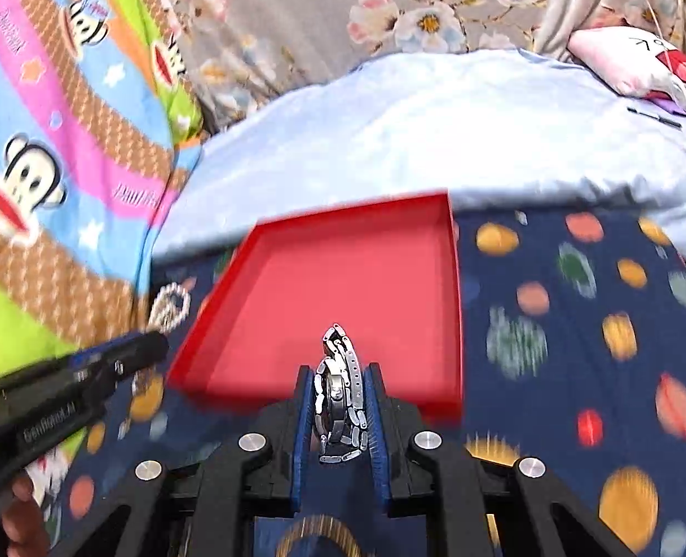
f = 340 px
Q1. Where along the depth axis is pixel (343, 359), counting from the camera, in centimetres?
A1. Looks like 12.4cm.

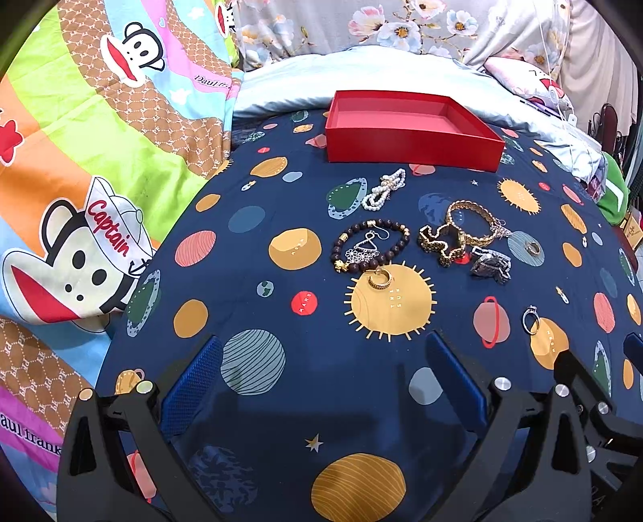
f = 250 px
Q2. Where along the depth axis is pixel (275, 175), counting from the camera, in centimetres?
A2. Looks like 30.2cm.

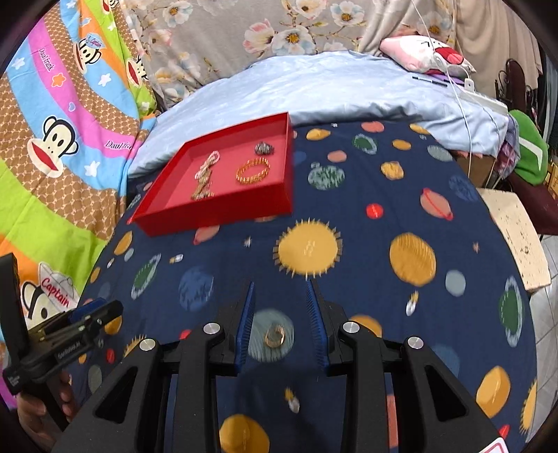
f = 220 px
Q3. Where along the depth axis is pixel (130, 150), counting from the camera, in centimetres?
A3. Looks like 54.9cm.

